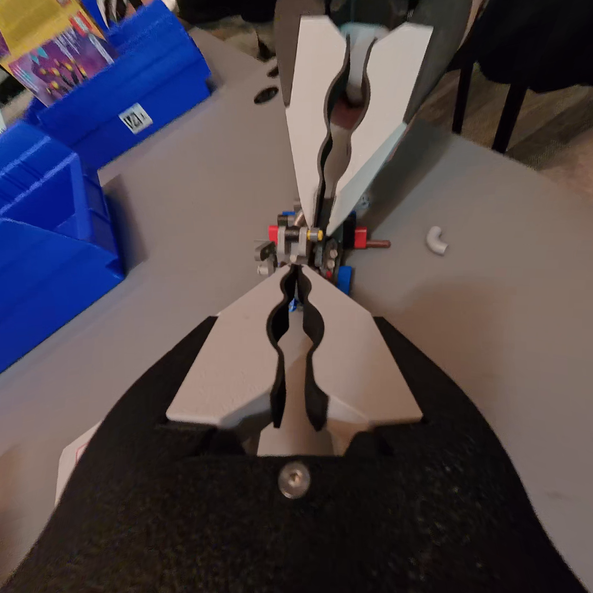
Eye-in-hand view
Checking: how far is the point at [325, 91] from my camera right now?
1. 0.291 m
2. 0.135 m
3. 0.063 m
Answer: 2
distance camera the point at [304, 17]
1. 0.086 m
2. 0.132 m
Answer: 2
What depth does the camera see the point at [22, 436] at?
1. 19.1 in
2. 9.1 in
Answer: 2
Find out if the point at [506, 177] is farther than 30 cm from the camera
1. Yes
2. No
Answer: 2
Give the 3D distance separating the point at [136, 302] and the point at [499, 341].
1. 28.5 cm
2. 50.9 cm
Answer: 1
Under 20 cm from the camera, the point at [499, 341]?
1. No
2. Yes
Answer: 2
